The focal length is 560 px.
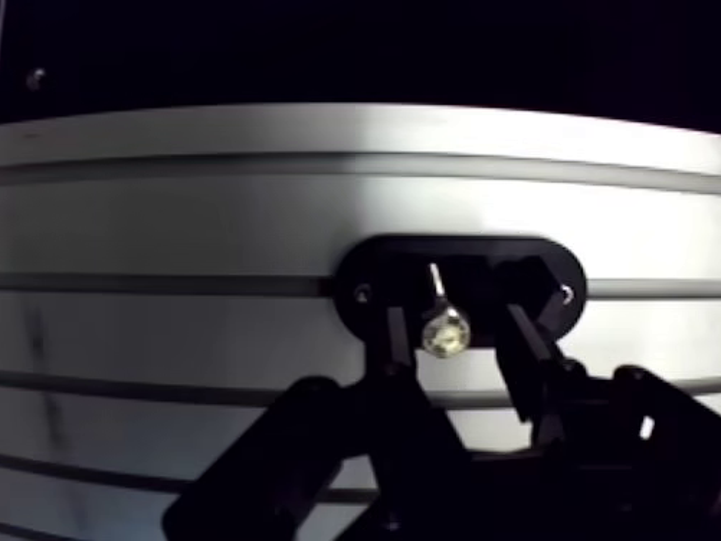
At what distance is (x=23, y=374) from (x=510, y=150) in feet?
0.82

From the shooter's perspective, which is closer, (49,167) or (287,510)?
(287,510)

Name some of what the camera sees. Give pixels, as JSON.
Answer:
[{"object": "black oval plate", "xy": [459, 284]}]

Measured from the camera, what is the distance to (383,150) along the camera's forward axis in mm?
214

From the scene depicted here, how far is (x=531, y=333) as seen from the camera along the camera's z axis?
15.6 cm

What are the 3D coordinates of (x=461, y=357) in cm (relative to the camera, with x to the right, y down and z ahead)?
(4.2, 3.7, 22.9)

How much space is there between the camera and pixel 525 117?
0.21 metres

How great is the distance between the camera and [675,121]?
212 millimetres

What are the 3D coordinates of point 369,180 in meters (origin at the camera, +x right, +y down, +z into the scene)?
(0.003, -0.035, 0.216)

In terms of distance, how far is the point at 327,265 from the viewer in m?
0.22

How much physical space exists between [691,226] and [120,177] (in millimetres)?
254

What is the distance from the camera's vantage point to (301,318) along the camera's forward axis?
22.6cm

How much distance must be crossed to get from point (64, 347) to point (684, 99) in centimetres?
30.6

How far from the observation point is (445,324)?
176mm

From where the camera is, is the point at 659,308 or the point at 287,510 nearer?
the point at 287,510

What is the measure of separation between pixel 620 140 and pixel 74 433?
287 mm

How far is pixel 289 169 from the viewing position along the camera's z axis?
21.8 centimetres

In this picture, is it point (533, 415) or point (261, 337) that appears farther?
point (261, 337)
